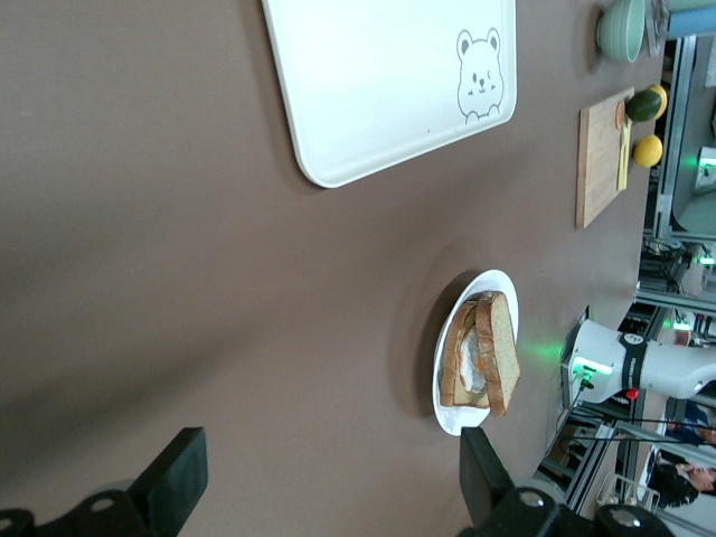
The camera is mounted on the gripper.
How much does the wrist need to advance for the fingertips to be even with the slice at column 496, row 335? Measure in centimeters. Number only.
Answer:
36.2
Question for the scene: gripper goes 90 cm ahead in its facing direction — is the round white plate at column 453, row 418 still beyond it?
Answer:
No
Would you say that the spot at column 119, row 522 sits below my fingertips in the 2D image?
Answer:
Yes
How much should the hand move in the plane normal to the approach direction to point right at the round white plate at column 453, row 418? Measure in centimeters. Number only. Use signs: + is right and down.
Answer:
12.7, 15.7
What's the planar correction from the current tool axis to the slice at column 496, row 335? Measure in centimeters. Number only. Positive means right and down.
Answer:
17.4, 4.5
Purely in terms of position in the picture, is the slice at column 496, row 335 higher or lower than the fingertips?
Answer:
Higher
